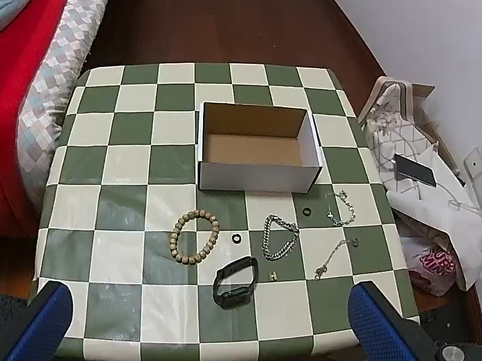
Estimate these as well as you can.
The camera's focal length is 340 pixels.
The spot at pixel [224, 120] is 4 cm above the table.
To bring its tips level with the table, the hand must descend 32 cm.
